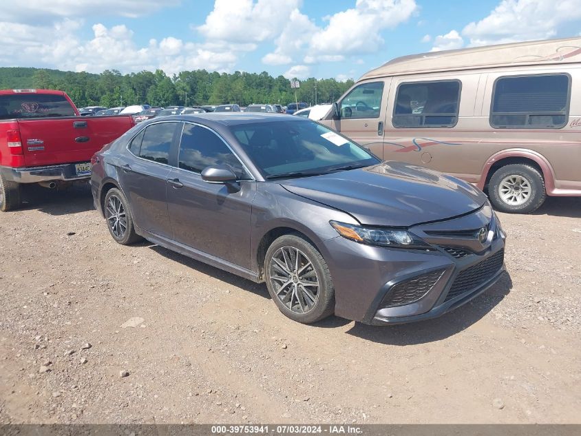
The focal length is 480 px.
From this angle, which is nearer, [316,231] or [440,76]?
[316,231]

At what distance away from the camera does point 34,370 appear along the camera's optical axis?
3409 mm

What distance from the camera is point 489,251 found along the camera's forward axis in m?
3.74

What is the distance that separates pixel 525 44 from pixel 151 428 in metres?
7.24

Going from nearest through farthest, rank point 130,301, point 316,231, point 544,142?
point 316,231
point 130,301
point 544,142

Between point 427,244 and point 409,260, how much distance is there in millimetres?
185

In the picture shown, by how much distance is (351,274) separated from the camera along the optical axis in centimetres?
344

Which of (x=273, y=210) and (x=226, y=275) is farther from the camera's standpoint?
(x=226, y=275)

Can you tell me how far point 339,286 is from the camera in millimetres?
3520

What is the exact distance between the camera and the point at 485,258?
12.1 ft

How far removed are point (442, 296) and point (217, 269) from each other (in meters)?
2.54

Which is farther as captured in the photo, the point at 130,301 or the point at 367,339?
the point at 130,301

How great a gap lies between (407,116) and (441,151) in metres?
0.90

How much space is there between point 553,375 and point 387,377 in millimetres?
1061

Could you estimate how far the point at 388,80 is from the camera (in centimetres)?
845

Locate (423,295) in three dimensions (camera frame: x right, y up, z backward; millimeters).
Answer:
(937, -545, -3411)

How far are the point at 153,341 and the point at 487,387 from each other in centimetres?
242

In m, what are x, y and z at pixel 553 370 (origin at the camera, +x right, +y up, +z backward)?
(1.72, -1.00, -3.15)

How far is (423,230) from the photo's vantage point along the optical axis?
3426mm

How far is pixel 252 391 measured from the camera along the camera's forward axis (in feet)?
10.2

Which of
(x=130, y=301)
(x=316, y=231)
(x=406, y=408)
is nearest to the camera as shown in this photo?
(x=406, y=408)

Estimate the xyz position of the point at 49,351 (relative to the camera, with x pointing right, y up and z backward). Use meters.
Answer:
(-1.83, -1.01, -3.65)

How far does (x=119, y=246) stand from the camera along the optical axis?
240 inches
